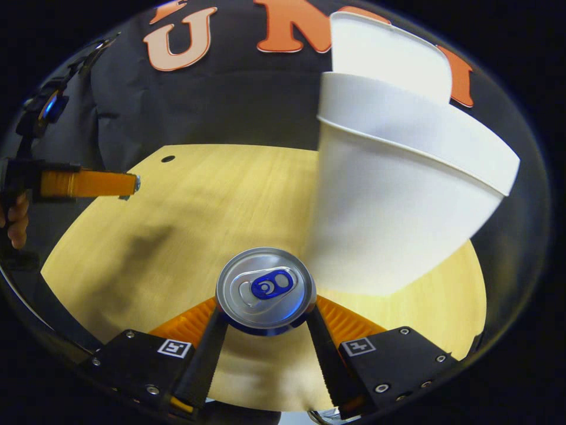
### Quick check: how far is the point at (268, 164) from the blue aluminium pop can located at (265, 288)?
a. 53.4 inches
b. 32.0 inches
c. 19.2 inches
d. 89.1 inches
c.

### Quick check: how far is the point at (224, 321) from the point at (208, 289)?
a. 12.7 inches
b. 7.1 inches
b.

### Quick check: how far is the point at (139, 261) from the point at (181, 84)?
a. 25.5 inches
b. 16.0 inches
a.

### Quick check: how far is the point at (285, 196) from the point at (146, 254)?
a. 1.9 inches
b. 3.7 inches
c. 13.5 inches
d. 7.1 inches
c.

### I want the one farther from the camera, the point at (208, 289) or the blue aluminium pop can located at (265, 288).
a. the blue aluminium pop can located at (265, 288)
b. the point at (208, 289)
b.

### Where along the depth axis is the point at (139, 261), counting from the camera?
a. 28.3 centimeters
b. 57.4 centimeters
a.

